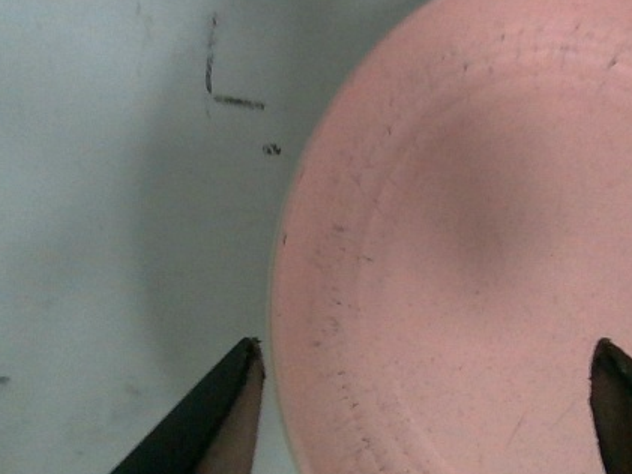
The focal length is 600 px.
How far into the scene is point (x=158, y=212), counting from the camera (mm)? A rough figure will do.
approx. 186 millimetres
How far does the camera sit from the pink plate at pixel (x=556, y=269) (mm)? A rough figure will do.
approx. 203 millimetres
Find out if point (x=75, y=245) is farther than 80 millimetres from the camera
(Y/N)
Y
